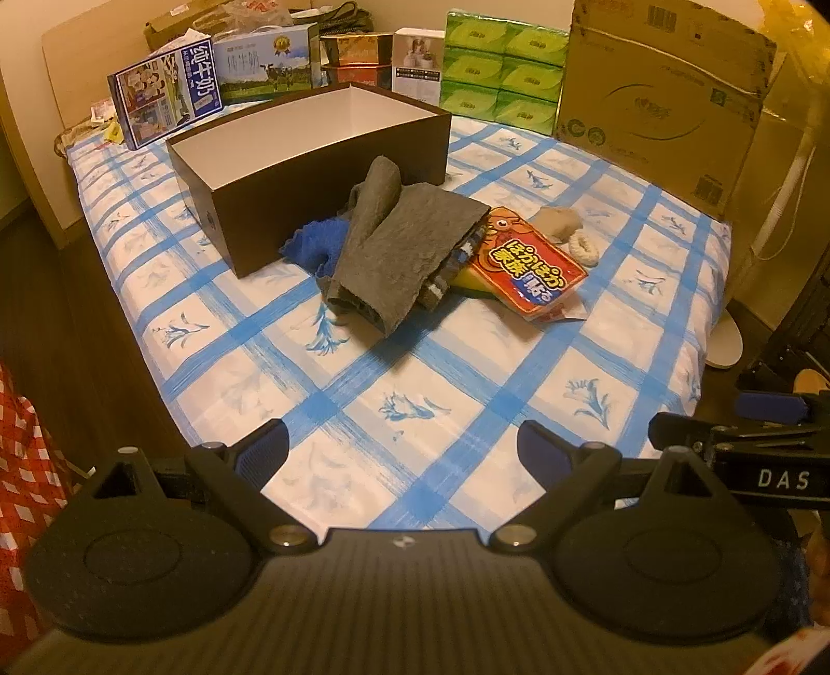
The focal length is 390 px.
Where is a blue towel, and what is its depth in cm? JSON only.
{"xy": [315, 247], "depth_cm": 38.9}
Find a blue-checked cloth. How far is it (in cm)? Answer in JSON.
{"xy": [402, 427], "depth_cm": 30.8}
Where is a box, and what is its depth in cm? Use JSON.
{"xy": [664, 88], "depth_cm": 47.6}
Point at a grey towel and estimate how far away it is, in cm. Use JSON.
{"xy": [402, 230], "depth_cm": 35.9}
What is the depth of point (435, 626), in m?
0.040
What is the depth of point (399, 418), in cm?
31.3
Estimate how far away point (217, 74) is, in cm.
79.9
